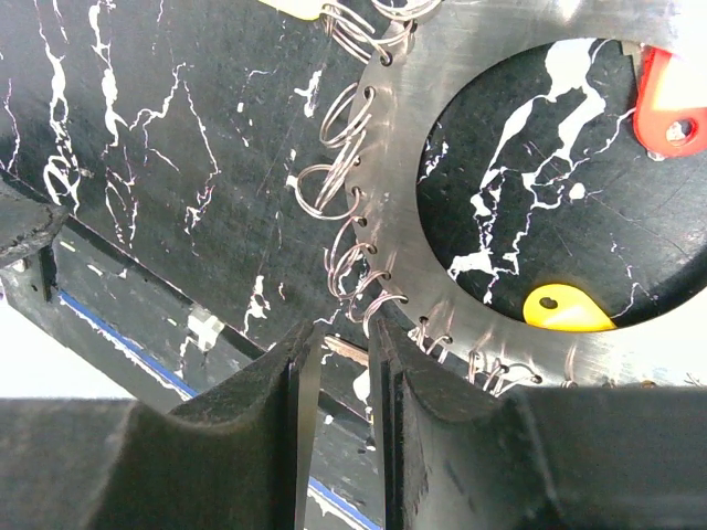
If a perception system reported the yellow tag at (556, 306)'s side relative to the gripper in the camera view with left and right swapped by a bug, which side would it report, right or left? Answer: left
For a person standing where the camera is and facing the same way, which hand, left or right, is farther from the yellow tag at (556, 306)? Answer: left
